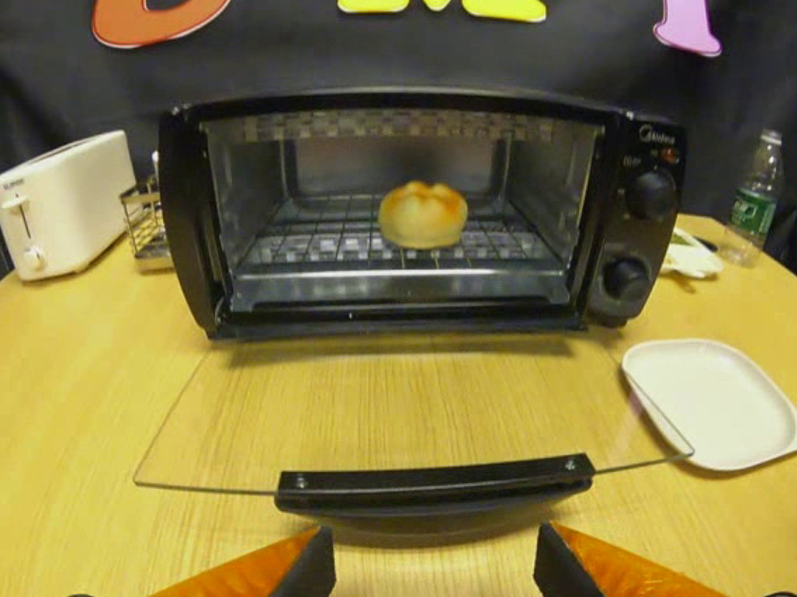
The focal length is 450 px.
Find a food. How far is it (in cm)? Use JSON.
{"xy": [420, 207], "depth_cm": 31.7}
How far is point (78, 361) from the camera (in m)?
0.28
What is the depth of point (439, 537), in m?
0.20
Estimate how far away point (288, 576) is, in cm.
10.6
